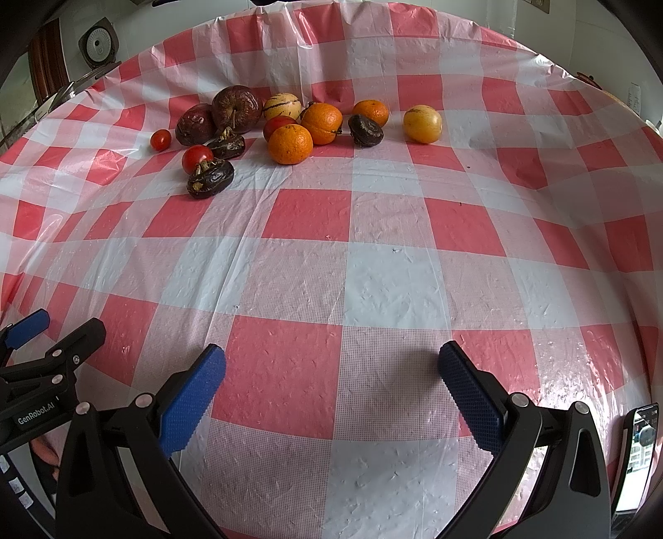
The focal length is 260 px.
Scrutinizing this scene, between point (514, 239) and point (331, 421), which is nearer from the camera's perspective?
point (331, 421)

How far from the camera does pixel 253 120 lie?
248 millimetres

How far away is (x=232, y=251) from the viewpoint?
153 mm

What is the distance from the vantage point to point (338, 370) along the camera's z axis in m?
0.11

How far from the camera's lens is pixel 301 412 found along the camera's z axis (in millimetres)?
99

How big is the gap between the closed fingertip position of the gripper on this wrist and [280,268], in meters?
0.05

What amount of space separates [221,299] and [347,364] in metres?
0.08

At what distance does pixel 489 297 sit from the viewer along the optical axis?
5.15 inches

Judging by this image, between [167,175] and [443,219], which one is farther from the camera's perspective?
[167,175]

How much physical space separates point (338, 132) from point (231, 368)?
225 mm

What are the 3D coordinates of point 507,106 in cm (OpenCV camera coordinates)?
(21.8, -21.0, 20.9)

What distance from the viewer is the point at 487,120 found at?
0.735 feet

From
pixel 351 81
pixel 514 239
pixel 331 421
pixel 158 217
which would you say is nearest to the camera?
pixel 331 421

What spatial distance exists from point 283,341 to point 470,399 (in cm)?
8.7

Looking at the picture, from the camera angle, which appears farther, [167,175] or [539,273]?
[167,175]

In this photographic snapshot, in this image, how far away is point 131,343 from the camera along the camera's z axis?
11.3cm

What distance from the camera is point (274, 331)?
122mm

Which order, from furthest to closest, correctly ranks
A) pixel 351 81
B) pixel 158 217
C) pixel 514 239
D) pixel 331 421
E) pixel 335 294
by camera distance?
pixel 351 81, pixel 158 217, pixel 514 239, pixel 335 294, pixel 331 421

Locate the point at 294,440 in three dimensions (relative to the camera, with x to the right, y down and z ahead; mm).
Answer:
(-16, 70, 92)

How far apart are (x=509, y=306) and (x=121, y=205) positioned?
1.178ft

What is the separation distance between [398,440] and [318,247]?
114mm

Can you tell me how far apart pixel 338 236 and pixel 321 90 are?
238 mm

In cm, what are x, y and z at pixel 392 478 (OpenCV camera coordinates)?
(2.5, 8.5, 8.0)

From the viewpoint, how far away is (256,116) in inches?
9.74

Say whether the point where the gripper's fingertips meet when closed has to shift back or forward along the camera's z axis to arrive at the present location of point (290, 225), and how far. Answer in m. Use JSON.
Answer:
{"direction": "forward", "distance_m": 0.036}

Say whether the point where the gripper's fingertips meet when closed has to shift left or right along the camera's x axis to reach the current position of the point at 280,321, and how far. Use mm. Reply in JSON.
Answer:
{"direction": "left", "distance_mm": 28}

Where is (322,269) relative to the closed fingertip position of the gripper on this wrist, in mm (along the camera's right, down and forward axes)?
(-7, -40, 15)
